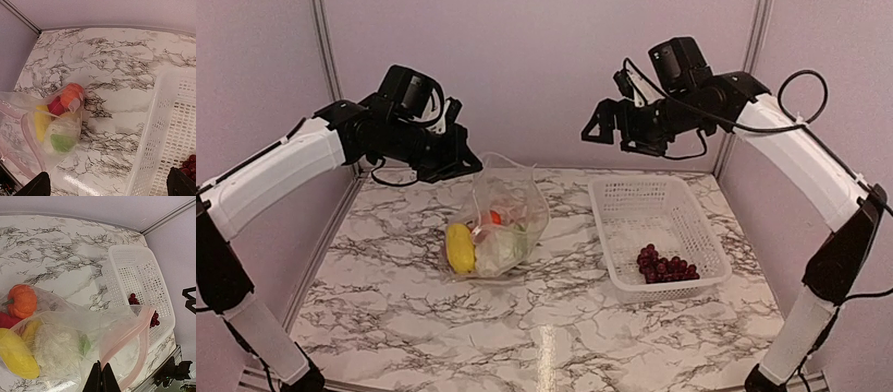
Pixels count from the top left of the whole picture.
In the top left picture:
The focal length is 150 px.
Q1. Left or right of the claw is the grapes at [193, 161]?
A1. Right!

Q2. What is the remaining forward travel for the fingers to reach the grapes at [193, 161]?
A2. The grapes at [193, 161]: 0.147 metres.

